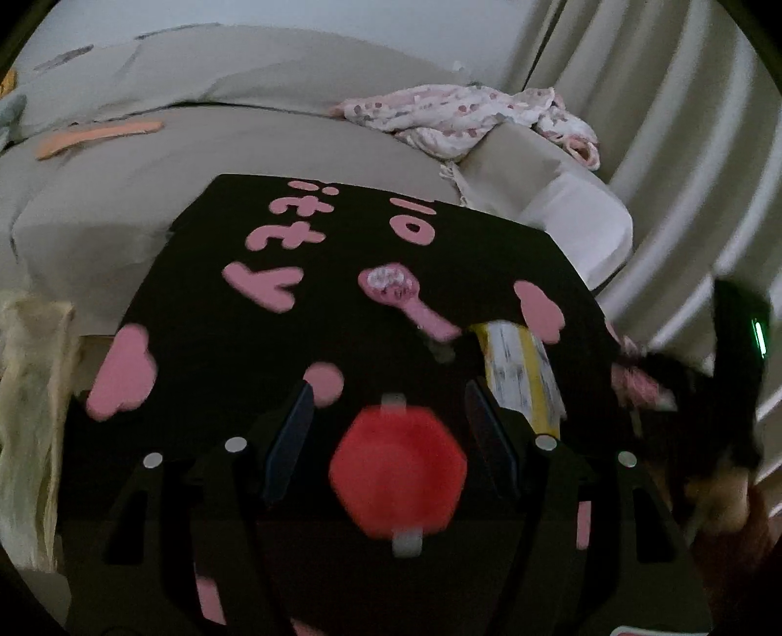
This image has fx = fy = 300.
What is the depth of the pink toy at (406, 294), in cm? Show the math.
Physical size ≈ 9.7 cm
Endpoints: (367, 269), (460, 330)
Apparent size = sqrt((460 - 367)^2 + (330 - 269)^2) = 111 px
Depth = focal length * physical size / apparent size = 300 * 9.7 / 111 = 26.2 cm
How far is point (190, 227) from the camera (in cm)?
25.4
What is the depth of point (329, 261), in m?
0.269
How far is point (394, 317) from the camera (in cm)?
24.4
